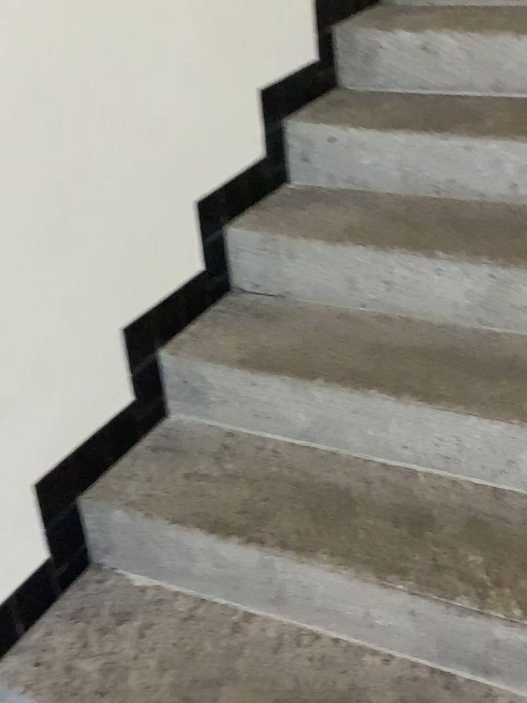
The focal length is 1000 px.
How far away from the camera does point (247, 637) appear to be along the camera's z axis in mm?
1712

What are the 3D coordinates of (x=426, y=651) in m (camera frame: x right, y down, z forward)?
(0.26, 0.48, 1.60)

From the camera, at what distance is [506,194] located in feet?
6.99

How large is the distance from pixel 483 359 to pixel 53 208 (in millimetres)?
820

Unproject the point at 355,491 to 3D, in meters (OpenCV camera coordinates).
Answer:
(0.16, 0.25, 1.78)

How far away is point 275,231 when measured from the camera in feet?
7.08

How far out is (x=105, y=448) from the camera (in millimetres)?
1913

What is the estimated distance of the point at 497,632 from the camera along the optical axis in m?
1.53

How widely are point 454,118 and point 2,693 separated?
150 centimetres

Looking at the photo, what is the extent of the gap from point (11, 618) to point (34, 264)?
61cm

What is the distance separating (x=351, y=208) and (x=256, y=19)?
0.46 m

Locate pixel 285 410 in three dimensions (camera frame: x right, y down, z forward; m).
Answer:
(0.04, 0.11, 1.93)

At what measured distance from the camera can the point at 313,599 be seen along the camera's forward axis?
1.69 m

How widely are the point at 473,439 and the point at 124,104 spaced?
0.86 m

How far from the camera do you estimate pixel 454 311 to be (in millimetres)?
1957

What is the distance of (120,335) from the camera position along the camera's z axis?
6.28 ft

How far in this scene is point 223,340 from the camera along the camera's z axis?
79.9 inches
